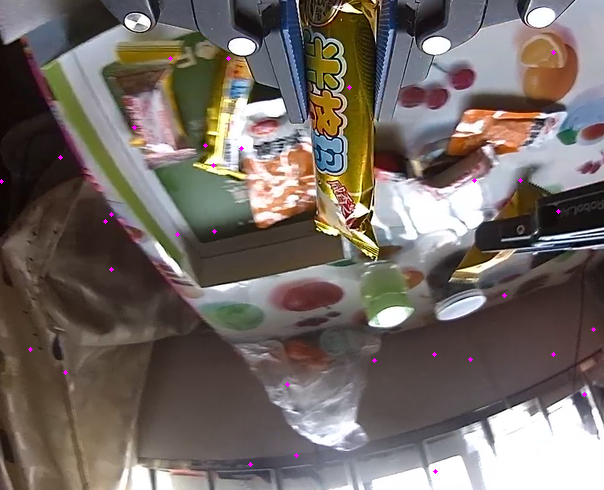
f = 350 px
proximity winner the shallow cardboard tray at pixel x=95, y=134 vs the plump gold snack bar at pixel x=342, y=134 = plump gold snack bar
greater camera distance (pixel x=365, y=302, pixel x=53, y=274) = pixel x=53, y=274
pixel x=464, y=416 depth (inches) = 23
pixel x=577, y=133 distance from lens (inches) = 10
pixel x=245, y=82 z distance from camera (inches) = 7
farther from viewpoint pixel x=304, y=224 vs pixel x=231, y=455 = pixel x=231, y=455
